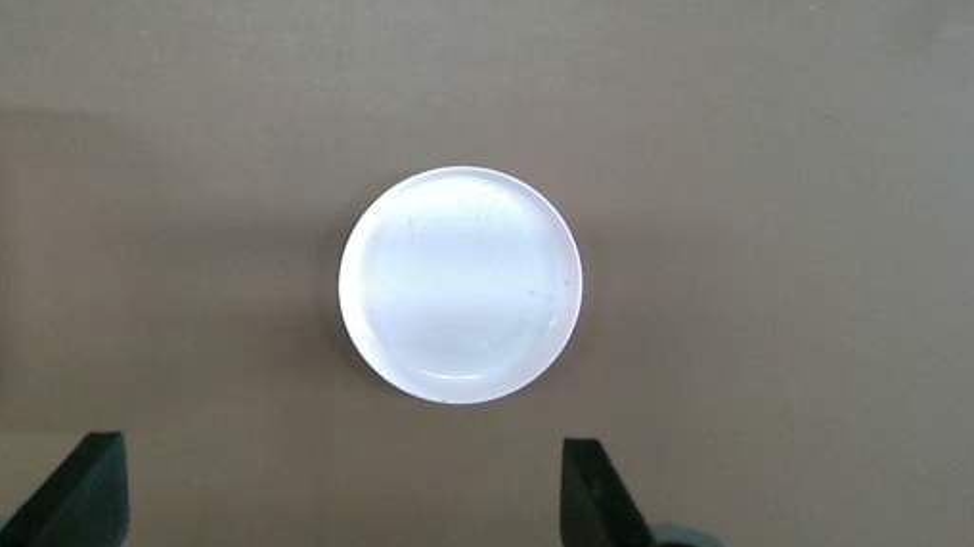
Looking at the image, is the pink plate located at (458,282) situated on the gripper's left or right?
The pink plate located at (458,282)? right.
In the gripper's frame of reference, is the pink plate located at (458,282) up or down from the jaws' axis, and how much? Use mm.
The gripper's vertical error to the pink plate located at (458,282), expressed in its own frame, is 62 millimeters down.
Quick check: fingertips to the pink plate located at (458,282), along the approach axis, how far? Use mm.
The pink plate located at (458,282) is 409 millimeters ahead.
